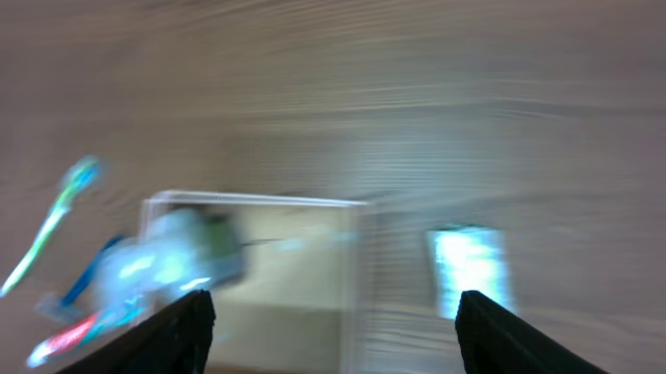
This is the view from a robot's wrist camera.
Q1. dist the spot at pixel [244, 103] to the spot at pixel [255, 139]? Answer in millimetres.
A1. 50 millimetres

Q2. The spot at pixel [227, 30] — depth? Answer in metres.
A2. 0.432 metres

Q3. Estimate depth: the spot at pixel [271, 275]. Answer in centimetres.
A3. 38.3 centimetres

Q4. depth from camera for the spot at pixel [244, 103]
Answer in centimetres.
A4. 41.5 centimetres

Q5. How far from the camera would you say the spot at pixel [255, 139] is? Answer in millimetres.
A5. 406 millimetres

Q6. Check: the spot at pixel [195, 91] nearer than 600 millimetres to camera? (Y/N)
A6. Y

